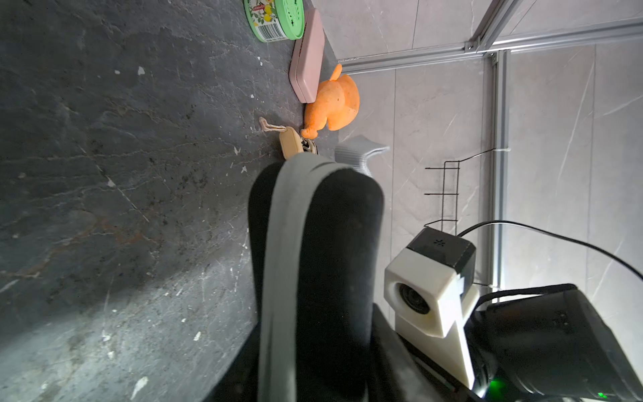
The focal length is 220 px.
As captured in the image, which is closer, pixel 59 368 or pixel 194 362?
pixel 59 368

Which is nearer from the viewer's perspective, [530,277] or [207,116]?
[207,116]

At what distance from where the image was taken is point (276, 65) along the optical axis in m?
0.347

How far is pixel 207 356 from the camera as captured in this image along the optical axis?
0.751 feet

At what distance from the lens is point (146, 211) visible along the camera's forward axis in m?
0.170

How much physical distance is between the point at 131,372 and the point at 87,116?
16.7cm

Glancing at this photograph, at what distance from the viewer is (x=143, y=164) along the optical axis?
0.166 meters

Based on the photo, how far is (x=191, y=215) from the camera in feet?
0.678

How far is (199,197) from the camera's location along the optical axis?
21.4cm

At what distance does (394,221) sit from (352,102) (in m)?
0.413

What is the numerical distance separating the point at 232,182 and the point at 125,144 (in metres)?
0.111

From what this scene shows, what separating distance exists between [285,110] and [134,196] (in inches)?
10.54

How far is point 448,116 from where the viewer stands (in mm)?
705

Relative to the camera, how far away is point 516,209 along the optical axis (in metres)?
0.645

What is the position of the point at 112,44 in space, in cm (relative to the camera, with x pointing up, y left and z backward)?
(9.0, 13.6, -14.6)

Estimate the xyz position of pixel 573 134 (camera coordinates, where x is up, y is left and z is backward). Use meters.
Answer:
(0.147, -0.687, -0.608)

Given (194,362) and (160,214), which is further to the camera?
(194,362)

